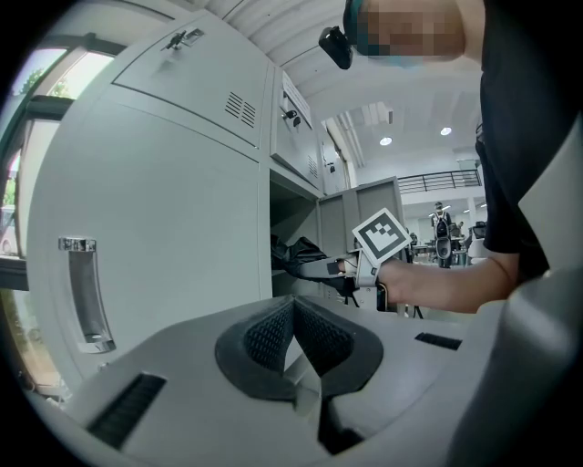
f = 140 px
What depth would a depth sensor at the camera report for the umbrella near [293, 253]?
28.3 cm from the camera.

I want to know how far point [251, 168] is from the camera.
22.4 cm.

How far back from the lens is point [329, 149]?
Looks like 64.0 cm.

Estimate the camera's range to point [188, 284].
I'd estimate 12.8 cm.

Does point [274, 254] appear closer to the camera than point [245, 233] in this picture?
no

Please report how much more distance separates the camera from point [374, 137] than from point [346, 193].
Looks like 366.3 cm.

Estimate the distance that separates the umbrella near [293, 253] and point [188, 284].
Straight line: 19.7 cm.

